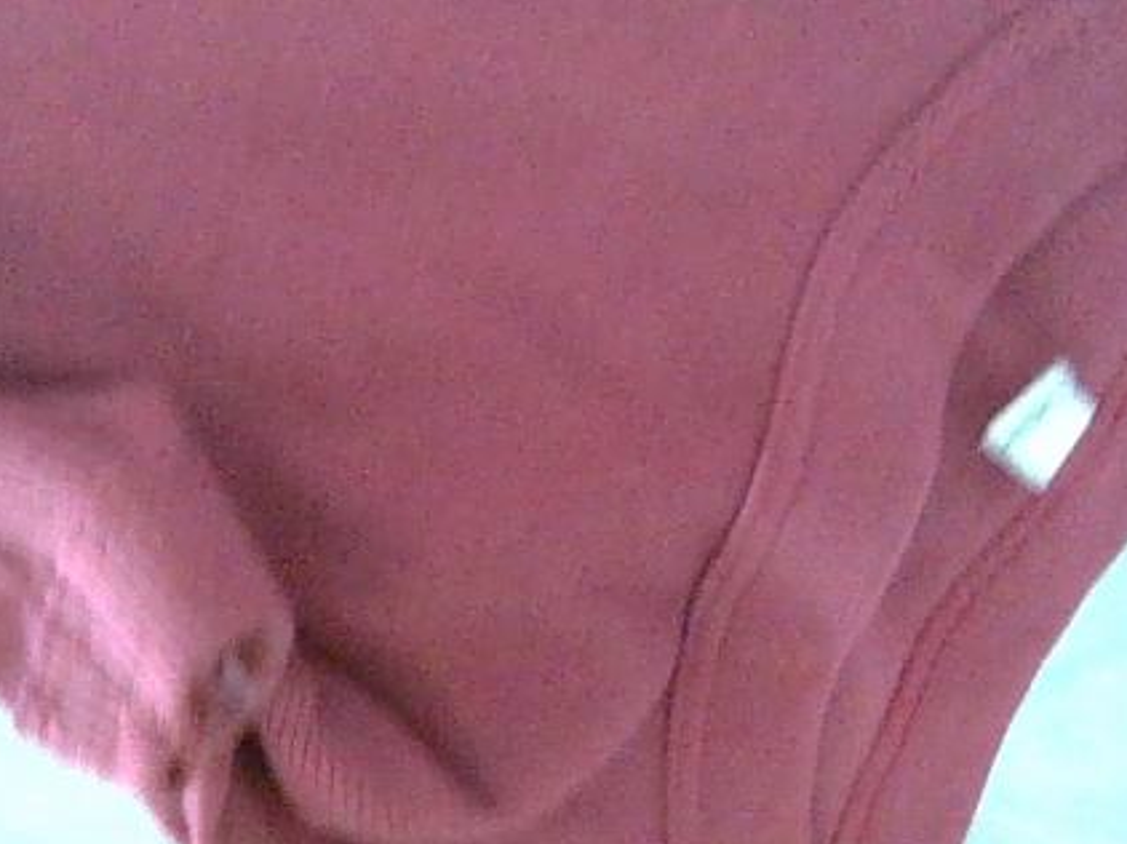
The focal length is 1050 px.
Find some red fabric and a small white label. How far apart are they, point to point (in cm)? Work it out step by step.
Red fabric: at (409, 372), depth ≈ 13.0 cm
Small white label: at (1034, 434), depth ≈ 13.0 cm
Difference in the image plane ≈ 7.8 cm
Depth difference = 13.0 − 13.0 = 0.0 cm
Straight-line distance = √(difference in the image plane² + depth difference²) = √(7.8² + 0.0²) = 7.8 cm
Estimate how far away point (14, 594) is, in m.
0.119
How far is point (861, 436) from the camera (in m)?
0.131
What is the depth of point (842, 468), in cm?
13.3
